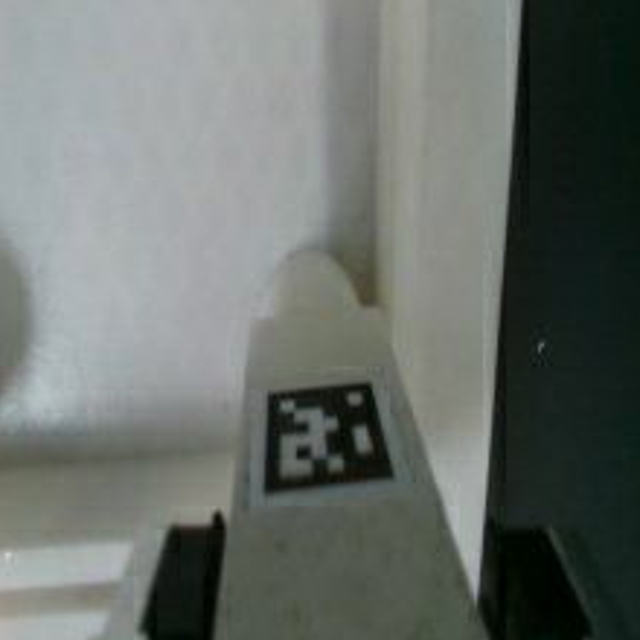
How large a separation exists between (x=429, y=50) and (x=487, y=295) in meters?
0.04

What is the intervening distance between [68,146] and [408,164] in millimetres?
90

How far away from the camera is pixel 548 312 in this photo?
144 mm

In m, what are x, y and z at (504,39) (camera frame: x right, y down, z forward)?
(0.041, -0.035, 0.101)

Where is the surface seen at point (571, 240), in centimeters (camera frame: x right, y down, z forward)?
(7.7, -1.4, 14.1)

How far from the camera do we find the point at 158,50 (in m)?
0.12

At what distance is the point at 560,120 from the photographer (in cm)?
13.4

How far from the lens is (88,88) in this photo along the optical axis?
0.400ft

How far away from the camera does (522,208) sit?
13.8 centimetres

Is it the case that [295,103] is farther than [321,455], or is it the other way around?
[295,103]

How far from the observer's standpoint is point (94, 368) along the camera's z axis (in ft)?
0.45

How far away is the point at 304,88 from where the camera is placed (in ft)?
0.41

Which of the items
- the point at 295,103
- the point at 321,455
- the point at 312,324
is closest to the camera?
the point at 321,455

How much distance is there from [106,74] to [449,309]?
0.10m

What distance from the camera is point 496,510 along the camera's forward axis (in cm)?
15.7

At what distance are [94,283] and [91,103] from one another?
28mm

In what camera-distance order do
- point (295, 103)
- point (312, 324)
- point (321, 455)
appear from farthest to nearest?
1. point (295, 103)
2. point (312, 324)
3. point (321, 455)

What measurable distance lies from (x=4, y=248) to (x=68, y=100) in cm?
3.1

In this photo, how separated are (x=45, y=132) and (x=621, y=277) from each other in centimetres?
17.0

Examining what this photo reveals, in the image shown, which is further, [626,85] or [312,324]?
[626,85]

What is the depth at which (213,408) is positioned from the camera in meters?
0.14

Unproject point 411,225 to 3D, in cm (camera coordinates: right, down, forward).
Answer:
(2.2, -1.3, 10.7)

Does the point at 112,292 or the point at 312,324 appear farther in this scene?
the point at 112,292
